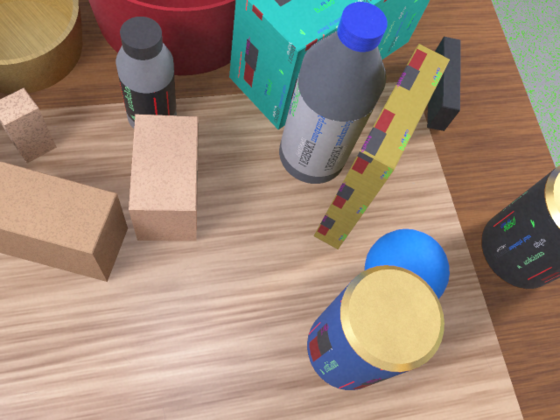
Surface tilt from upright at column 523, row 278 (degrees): 0 degrees
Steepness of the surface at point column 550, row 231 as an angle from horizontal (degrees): 90 degrees
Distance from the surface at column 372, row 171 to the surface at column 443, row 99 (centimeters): 20 centimeters
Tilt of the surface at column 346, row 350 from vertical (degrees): 0 degrees
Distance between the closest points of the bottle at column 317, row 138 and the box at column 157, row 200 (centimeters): 7 centimeters
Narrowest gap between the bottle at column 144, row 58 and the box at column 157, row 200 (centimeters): 2 centimeters
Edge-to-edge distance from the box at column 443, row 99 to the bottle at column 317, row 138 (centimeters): 9 centimeters
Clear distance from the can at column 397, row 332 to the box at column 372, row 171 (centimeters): 5 centimeters
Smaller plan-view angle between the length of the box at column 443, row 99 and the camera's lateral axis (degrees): 82 degrees
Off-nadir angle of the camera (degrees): 24 degrees
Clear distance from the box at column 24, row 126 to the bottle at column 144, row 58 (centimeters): 7 centimeters
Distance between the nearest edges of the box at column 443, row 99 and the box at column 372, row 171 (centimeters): 6 centimeters
